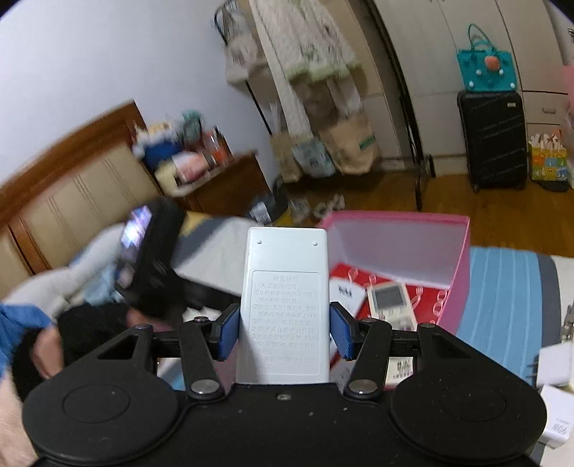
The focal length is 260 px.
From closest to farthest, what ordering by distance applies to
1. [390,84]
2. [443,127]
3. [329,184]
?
[443,127]
[390,84]
[329,184]

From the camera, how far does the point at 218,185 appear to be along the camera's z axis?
1131 millimetres

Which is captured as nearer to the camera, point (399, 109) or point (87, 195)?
point (87, 195)

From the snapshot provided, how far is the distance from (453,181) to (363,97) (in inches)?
29.12

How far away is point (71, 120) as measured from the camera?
870 mm

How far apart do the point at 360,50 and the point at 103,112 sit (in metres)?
1.451

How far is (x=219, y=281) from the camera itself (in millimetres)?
557

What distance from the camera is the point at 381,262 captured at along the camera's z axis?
365mm

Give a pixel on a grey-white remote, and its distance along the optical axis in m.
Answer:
(285, 283), 0.130 m

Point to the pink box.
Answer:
(460, 283)

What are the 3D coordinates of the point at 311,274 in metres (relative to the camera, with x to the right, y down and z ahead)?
(0.014, 0.013, 0.131)

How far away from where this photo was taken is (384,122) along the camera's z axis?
144.3 centimetres

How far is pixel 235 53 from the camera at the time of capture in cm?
131.9

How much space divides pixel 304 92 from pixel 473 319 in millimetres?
1649

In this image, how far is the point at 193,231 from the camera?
86.8cm

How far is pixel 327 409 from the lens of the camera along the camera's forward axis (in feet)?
0.164

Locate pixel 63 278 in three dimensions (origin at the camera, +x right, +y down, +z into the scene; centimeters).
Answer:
(-80.1, 10.8, 72.3)

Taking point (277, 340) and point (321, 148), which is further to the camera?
point (321, 148)

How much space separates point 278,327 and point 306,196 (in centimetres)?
171.9
